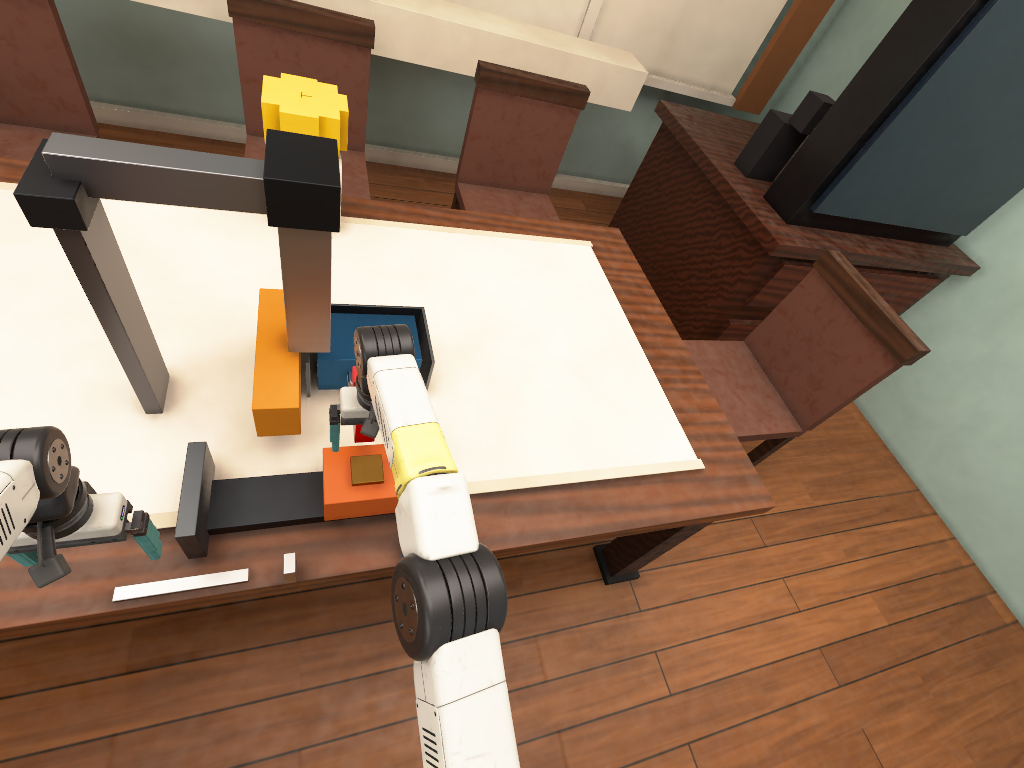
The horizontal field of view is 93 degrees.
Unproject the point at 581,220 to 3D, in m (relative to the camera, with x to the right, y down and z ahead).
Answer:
(0.499, -1.174, 3.502)

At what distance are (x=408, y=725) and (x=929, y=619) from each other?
2.378m

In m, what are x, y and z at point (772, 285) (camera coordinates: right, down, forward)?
(1.180, -0.446, 2.209)

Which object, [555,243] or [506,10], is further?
[506,10]

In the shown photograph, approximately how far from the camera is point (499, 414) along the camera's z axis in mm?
1261

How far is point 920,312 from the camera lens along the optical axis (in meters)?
2.767

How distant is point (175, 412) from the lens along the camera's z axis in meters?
1.019

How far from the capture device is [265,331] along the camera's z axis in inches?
39.56

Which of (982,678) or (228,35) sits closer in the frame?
(982,678)

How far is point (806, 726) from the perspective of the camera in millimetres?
1794

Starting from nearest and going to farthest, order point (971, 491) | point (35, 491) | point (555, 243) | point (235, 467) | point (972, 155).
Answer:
1. point (35, 491)
2. point (235, 467)
3. point (555, 243)
4. point (972, 155)
5. point (971, 491)

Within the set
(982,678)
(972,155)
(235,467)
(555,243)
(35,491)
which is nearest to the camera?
(35,491)

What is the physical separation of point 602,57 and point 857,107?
4.010 ft

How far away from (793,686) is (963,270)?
2.192 meters

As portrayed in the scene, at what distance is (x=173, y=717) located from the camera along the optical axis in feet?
4.317

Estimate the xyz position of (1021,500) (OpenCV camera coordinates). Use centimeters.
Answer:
(249.3, 57.0, 238.6)

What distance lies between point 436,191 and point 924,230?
267.7 centimetres

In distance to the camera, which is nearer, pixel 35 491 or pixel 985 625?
pixel 35 491

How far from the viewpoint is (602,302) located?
167.8 cm

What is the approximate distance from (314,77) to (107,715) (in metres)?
2.290

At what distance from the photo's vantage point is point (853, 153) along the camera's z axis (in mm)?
1863

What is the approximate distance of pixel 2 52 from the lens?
5.298 feet

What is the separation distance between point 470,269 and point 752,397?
1.328 metres
